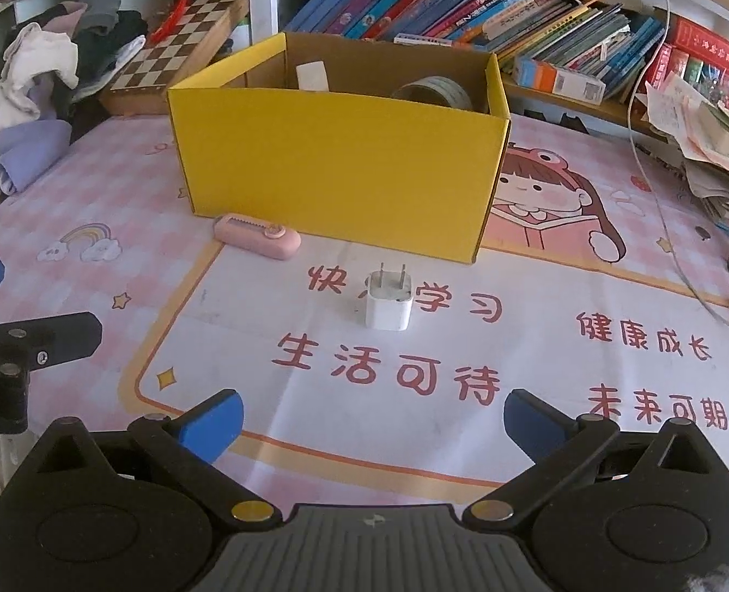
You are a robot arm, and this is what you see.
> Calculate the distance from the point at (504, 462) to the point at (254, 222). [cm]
Roughly 23.7 cm.
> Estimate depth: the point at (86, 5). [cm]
Roughly 46.0 cm.
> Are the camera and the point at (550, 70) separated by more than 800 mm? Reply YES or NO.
NO.
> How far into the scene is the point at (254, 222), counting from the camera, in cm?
Roughly 29.7 cm.
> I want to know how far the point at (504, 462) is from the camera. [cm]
Roughly 19.4 cm.
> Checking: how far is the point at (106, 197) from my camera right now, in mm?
Roughly 351 mm.
